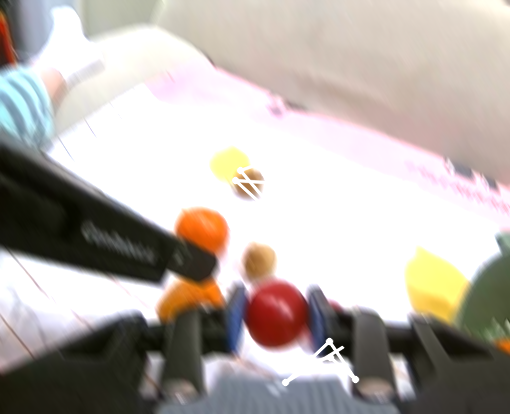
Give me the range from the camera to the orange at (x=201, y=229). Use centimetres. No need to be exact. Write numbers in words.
Twenty-five centimetres.
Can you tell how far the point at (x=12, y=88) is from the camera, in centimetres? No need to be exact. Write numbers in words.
Twenty-eight centimetres.
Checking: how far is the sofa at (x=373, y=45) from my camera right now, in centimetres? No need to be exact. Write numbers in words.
Forty-four centimetres.
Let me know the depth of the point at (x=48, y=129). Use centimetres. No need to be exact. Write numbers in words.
Thirty-six centimetres.
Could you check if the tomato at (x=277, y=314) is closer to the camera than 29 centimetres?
Yep.
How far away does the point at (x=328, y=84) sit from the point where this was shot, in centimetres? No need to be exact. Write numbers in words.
Forty-nine centimetres.
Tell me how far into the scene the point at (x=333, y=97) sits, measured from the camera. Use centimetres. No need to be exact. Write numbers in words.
Forty-nine centimetres.
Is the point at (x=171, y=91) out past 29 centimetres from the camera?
Yep.
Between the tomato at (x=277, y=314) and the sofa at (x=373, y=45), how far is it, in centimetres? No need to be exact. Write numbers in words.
Forty-five centimetres.
